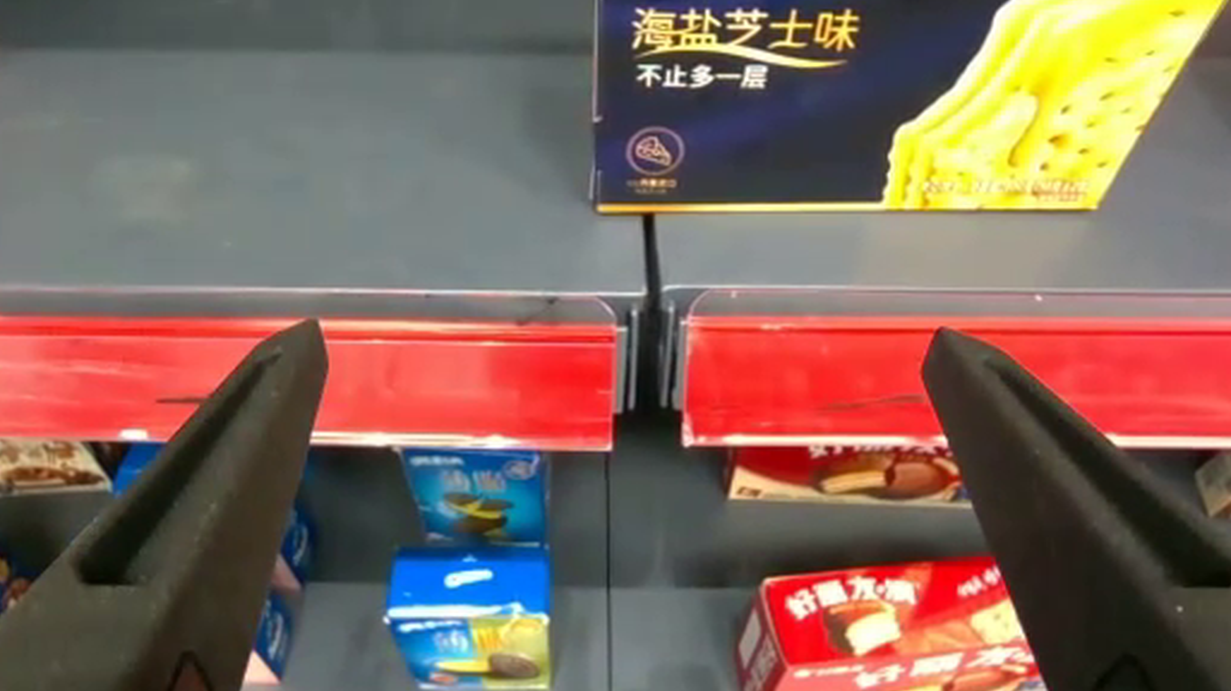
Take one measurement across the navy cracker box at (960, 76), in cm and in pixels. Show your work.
Physical size ≈ 15.5 cm
Endpoints: (596, 76), (1174, 76)
Apparent size = 1174 − 596 = 578 px
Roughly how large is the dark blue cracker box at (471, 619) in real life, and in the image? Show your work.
Physical size ≈ 9.5 cm
Endpoints: (387, 619), (548, 619)
Apparent size = 548 − 387 = 161 px
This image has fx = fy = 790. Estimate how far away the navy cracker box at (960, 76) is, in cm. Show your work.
Distance from the camera = focal length × physical size ÷ apparent size = 790 × 15.5 ÷ 578 = 21.2 cm
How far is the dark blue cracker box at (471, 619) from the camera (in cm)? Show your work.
Distance from the camera = focal length × physical size ÷ apparent size = 790 × 9.5 ÷ 161 = 46.6 cm
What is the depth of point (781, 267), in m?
0.232
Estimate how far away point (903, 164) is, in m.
0.233
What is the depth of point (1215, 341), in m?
0.218
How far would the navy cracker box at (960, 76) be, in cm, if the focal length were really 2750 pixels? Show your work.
Distance from the camera = focal length × physical size ÷ apparent size = 2750 × 15.5 ÷ 578 = 73.7 cm
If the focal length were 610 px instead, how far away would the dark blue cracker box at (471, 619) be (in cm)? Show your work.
Distance from the camera = focal length × physical size ÷ apparent size = 610 × 9.5 ÷ 161 = 36.0 cm
